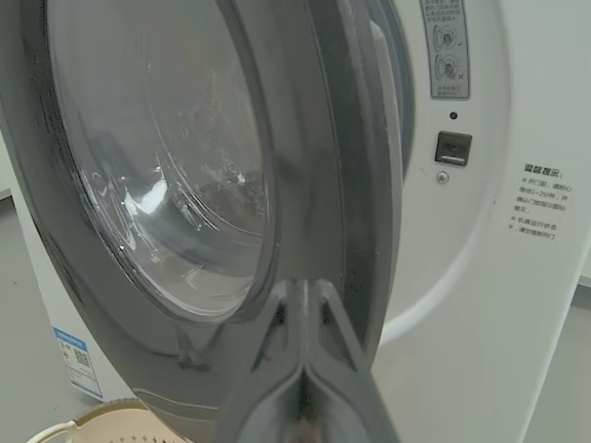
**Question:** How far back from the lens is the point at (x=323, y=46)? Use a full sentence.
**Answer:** In camera coordinates, the point at (x=323, y=46) has a depth of 16.2 centimeters.

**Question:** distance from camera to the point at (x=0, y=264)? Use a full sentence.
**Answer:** The distance between the lens and the point at (x=0, y=264) is 105.6 centimeters.

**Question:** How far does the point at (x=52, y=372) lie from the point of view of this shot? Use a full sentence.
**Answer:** The estimated depth of the point at (x=52, y=372) from the camera is 77.8 centimeters.

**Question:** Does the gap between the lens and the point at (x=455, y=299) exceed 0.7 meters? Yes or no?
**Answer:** No

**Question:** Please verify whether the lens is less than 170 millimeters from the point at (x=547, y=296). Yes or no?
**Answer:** No

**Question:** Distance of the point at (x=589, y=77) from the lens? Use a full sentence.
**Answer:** The distance between the lens and the point at (x=589, y=77) is 26.7 centimeters.

